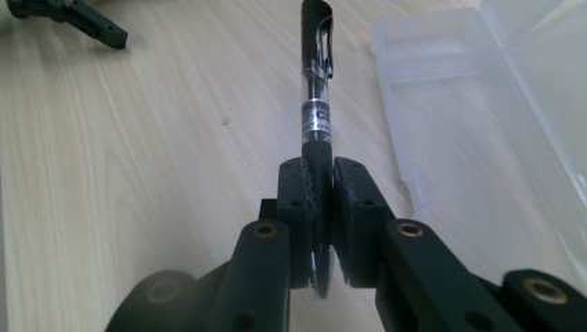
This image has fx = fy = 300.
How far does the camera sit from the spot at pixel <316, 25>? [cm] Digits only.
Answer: 13
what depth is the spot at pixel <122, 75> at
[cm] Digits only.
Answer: 24
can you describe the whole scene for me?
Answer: a black gripper reaches in from the bottom of the view with a black and clear pen held between its jaws. a see-through plastic container sits on the right, and part of a dark object shows in the top left corner. everything is on a pale surface with a wood grain look.
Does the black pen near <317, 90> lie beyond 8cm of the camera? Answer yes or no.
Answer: Yes.
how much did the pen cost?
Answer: i can't tell its price from the photo.
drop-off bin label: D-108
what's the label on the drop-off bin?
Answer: it's D-108
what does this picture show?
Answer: a black robotic gripper is holding a pen above a light wood-look surface, with a clear plastic container off to the right.
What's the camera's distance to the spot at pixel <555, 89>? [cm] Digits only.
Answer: 19
